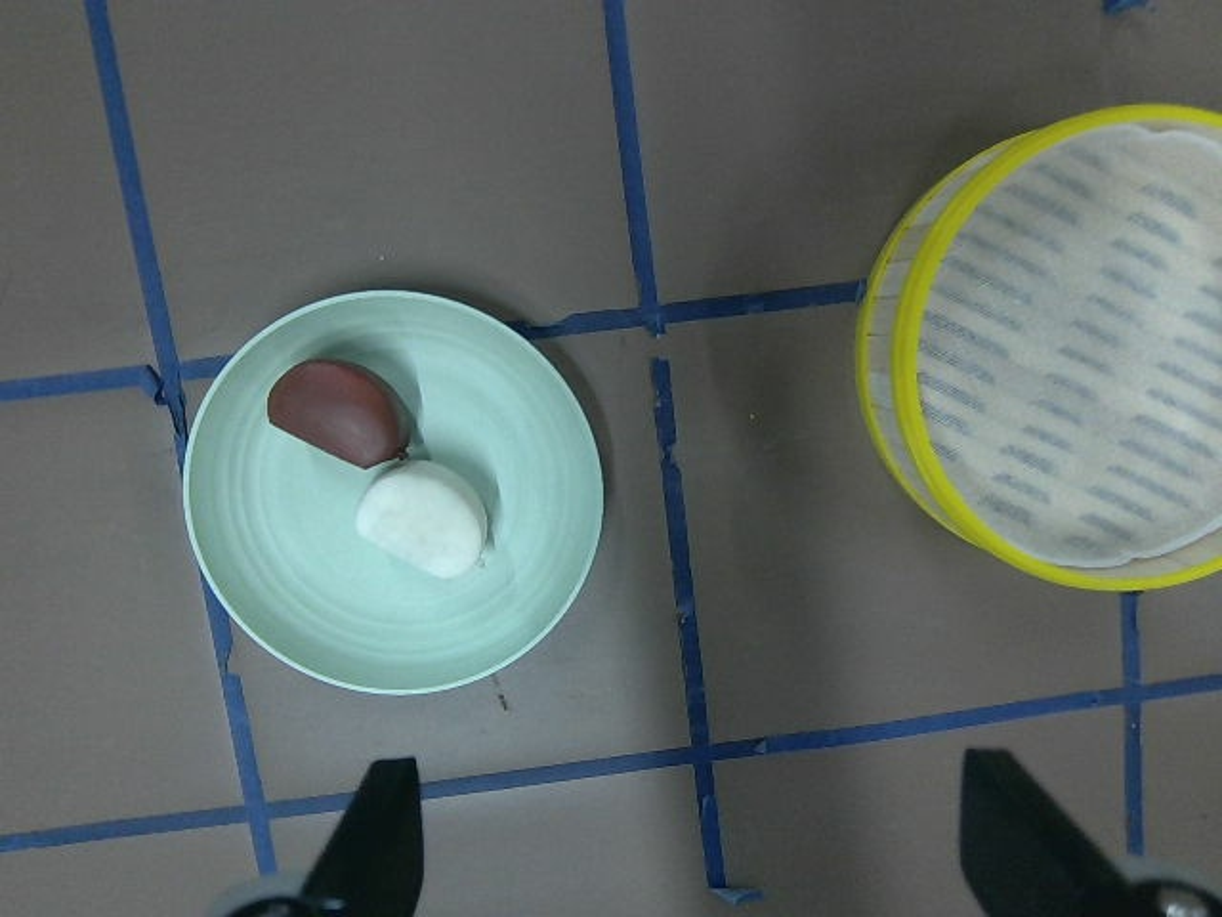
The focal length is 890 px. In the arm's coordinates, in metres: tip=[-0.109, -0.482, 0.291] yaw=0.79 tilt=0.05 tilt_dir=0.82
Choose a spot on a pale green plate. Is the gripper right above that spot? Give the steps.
Pale green plate: at (333, 606)
Where the gripper would land: (612, 507)
Error right in the image: about -0.145 m
Error up in the image: about -0.047 m
Image right, in the arm's axes = (cos(yaw), sin(yaw)) = (cos(0.79), sin(0.79)) = (0.704, 0.710)
Image up, in the arm's axes = (-sin(yaw), cos(yaw)) = (-0.710, 0.704)
Move = error right * image right + error up * image up = -0.145 * (0.704, 0.710) + (-0.047) * (-0.710, 0.704) = (-0.069, -0.136) m
Target = tip + move = (-0.109, -0.482) + (-0.069, -0.136) = (-0.178, -0.618) m
Length of the move = sqrt((-0.069)^2 + (-0.136)^2) = 0.153 m
Lined up (within 0.02 m)? 0.153 >= 0.02, so no
